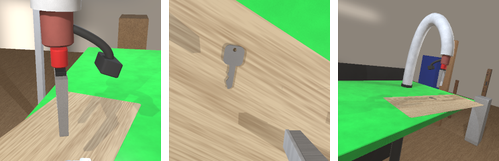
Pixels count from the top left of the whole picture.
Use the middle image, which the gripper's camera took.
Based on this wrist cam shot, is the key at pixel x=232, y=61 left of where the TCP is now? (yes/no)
no
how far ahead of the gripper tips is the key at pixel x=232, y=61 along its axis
0.083 m
